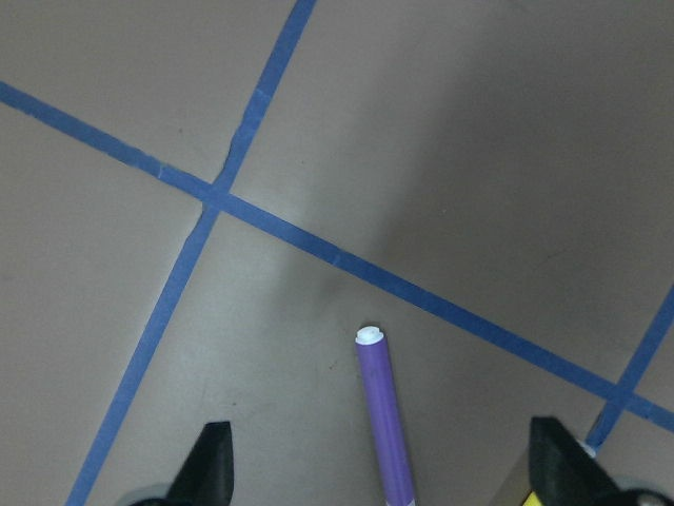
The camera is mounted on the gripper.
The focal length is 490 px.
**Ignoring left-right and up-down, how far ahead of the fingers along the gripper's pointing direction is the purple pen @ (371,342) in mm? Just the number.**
91

